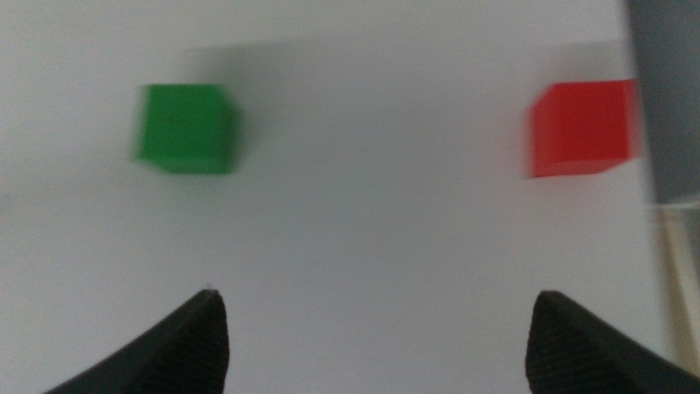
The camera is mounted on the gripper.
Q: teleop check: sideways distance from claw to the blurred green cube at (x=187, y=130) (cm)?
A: That's 11.2 cm left.
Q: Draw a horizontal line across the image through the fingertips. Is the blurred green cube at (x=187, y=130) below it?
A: No.
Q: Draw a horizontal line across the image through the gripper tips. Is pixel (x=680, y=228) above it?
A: Yes.
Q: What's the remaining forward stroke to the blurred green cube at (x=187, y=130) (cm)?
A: Around 21.3 cm to go.
